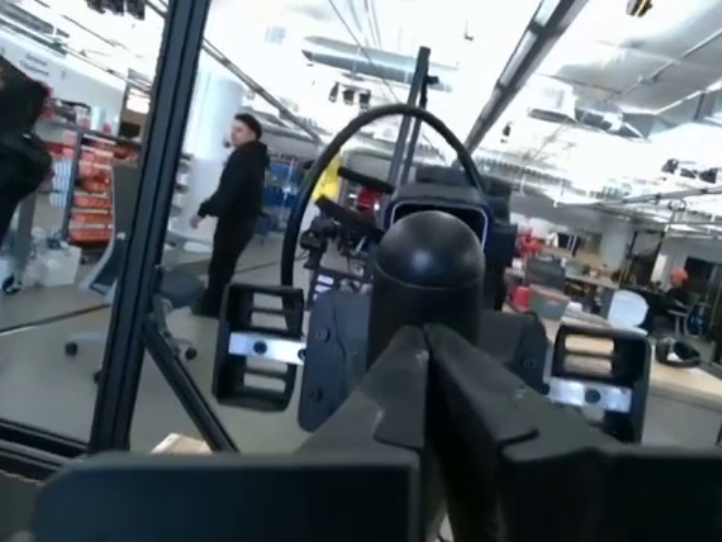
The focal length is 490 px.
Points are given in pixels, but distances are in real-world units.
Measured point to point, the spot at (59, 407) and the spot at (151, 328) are 6.5 ft apart.
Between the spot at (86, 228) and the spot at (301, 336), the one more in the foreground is the spot at (301, 336).
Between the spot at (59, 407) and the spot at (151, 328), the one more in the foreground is the spot at (151, 328).
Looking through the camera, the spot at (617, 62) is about 14.2 ft away.
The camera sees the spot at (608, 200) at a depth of 16.4 ft.
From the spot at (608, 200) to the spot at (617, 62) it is 4.5 ft.
